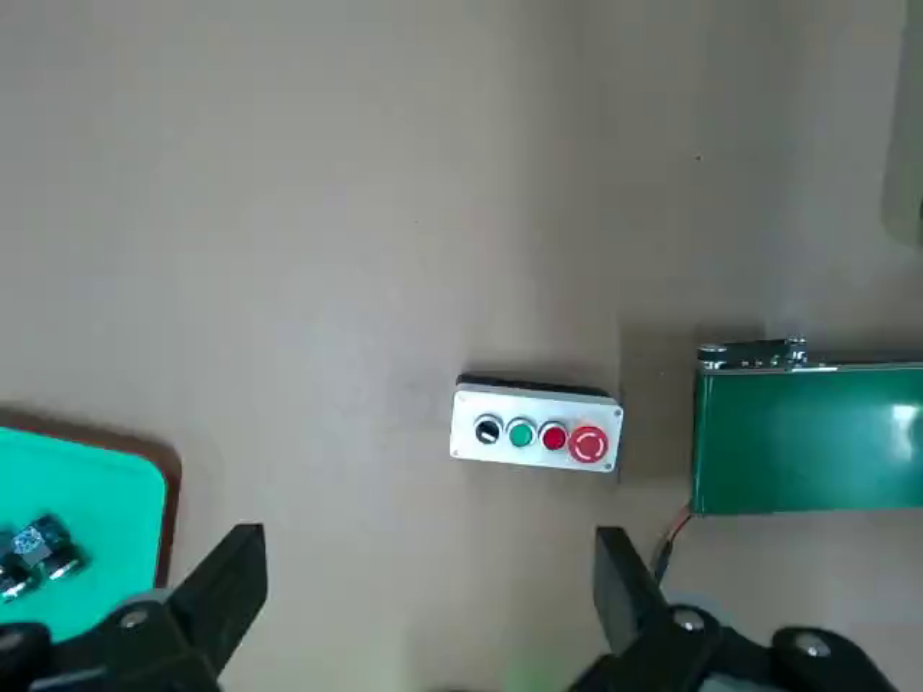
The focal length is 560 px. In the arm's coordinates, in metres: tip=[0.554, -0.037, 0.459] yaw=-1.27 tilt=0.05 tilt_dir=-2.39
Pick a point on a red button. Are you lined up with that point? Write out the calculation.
Red button: pixel (587, 446)
Spot straight below the gripper: (453, 327)
Error right in the picture ≈ 0.131 m
Error up in the picture ≈ -0.108 m
Picture right, in the arm's axes = (cos(yaw), sin(yaw)) = (cos(-1.27), sin(-1.27)) = (0.296, -0.955)
Picture up, in the arm's axes = (-sin(yaw), cos(yaw)) = (0.955, 0.296)
Move = error right × picture right + error up × picture up = 0.131 × (0.296, -0.955) + (-0.108) × (0.955, 0.296) = (-0.064, -0.157) m
Target = tip + move = (0.554, -0.037) + (-0.064, -0.157) = (0.490, -0.194) m
Distance to move = √((-0.064)² + (-0.157)²) = 0.170 m
Lined up (within 0.02 m)? 0.170 ≥ 0.02, so no
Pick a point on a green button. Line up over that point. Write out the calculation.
Green button: pixel (521, 433)
Spot straight below the gripper: (453, 327)
Error right in the picture ≈ 0.066 m
Error up in the picture ≈ -0.097 m
Picture right, in the arm's axes = (cos(yaw), sin(yaw)) = (cos(-1.27), sin(-1.27)) = (0.296, -0.955)
Picture up, in the arm's axes = (-sin(yaw), cos(yaw)) = (0.955, 0.296)
Move = error right × picture right + error up × picture up = 0.066 × (0.296, -0.955) + (-0.097) × (0.955, 0.296) = (-0.073, -0.092) m
Target = tip + move = (0.554, -0.037) + (-0.073, -0.092) = (0.481, -0.129) m
Distance to move = √((-0.073)² + (-0.092)²) = 0.117 m
Lined up to begin with (within 0.02 m)? 0.117 ≥ 0.02, so no
